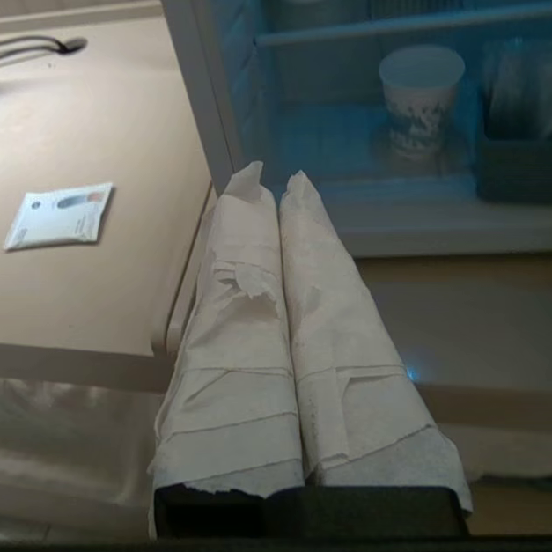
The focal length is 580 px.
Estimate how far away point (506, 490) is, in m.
0.863
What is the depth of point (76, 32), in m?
1.073
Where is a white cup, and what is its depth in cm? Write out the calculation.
Location: (421, 69)
Opposite edges: (418, 46), (436, 152)
Apparent size = √((436 - 418)² + (152 - 46)²) = 108 px
Physical size ≈ 10.3 cm
Depth = focal length × physical size / apparent size = 580 × 10.3 / 108 = 55.3 cm
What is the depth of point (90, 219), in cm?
69.2
